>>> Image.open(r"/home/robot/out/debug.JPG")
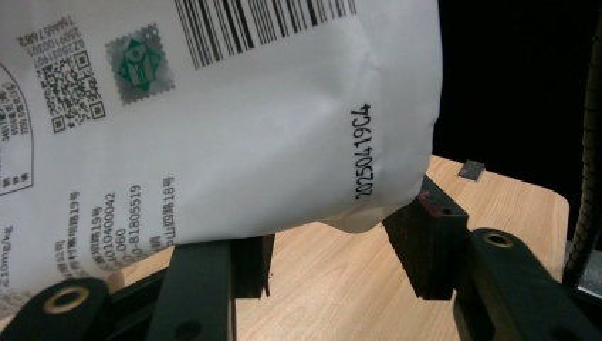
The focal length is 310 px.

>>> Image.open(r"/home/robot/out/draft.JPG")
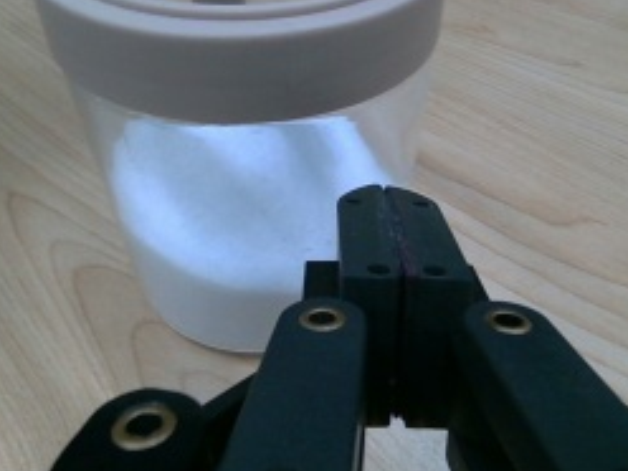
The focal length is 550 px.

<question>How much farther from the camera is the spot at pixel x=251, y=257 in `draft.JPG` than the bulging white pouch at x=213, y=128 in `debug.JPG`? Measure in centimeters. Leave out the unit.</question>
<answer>6.1</answer>
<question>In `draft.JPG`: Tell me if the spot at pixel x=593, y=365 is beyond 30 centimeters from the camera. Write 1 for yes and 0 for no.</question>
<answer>0</answer>
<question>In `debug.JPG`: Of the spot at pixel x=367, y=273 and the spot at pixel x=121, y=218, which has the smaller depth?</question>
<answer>spot at pixel x=121, y=218</answer>
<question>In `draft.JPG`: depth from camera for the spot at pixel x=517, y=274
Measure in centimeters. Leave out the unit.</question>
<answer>16.6</answer>
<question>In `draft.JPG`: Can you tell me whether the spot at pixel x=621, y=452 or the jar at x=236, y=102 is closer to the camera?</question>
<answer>spot at pixel x=621, y=452</answer>
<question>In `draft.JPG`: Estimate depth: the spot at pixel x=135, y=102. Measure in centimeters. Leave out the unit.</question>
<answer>9.2</answer>
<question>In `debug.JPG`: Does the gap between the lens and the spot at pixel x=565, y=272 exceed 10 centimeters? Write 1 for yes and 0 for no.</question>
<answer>1</answer>
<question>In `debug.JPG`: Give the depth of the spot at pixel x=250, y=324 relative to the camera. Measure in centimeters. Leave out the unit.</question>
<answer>19.8</answer>
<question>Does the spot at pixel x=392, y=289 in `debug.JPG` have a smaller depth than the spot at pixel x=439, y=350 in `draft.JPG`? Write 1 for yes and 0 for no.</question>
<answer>0</answer>
